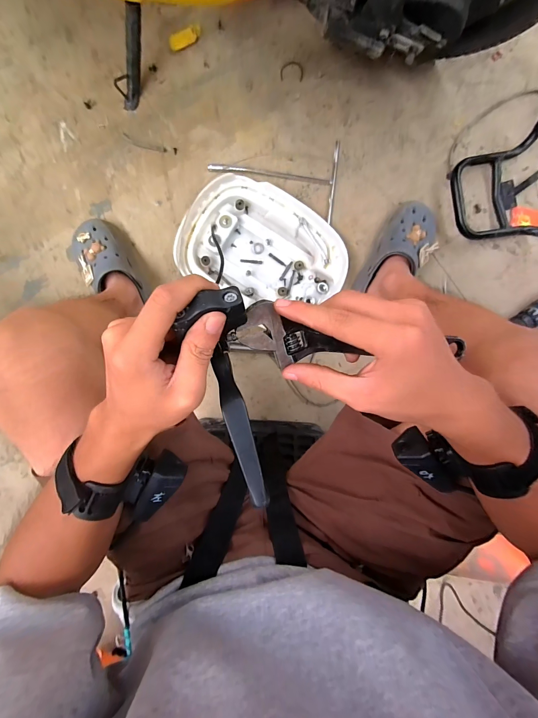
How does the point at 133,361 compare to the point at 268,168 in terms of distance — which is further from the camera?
the point at 268,168

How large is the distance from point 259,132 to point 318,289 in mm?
368

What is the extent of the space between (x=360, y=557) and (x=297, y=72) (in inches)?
35.16

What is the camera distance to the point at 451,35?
494 mm

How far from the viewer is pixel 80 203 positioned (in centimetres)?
63.5

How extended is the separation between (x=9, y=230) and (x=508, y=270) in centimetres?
112.5

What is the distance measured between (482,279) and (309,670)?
30.95 inches

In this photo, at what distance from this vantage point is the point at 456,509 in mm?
328

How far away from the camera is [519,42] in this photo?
2.204ft

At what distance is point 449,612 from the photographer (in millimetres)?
752

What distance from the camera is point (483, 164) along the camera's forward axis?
2.226ft

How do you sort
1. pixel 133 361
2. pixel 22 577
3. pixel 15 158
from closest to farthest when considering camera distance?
pixel 133 361, pixel 22 577, pixel 15 158

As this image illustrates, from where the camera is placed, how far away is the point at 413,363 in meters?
0.198

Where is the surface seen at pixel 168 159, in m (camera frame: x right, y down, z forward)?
(-0.228, -0.443, 0.641)

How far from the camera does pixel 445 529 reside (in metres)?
0.329

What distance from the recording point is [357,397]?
223mm

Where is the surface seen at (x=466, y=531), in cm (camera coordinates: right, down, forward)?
(20.0, 17.5, 33.2)

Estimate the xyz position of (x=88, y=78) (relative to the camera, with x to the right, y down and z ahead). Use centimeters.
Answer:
(-39.6, -60.9, 60.9)

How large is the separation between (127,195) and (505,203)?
83.1 cm

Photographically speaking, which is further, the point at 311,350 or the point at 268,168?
the point at 268,168

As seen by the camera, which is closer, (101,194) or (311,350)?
(311,350)

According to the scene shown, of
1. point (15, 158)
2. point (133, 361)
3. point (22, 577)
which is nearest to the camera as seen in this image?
point (133, 361)

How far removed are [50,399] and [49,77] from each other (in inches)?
30.62
